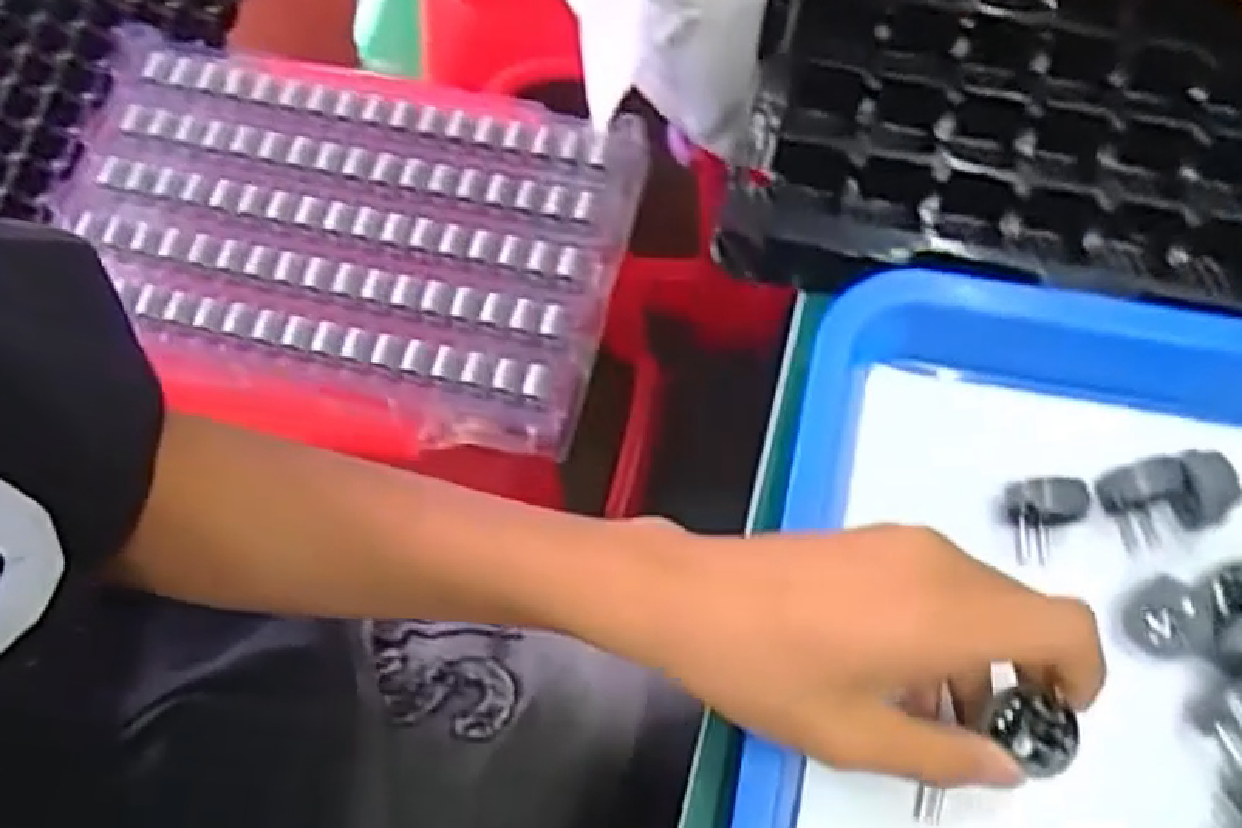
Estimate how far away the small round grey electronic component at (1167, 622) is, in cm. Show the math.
Edge pixels: (1119, 616), (1213, 616)
Actual size ~ 3.4 cm
Size in pixels = 1213 - 1119 = 94 px
Focal length ~ 1020 px
Depth = focal length * actual size / size in pixels = 1020 * 3.4 / 94 = 36.9 cm
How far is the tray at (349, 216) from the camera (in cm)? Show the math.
Edge pixels: (49, 204), (608, 308)
Actual size ~ 38.1 cm
Size in pixels = sqrt((608 - 49)**2 + (308 - 204)**2) = 569 px
Depth = focal length * actual size / size in pixels = 1020 * 38.1 / 569 = 68.3 cm
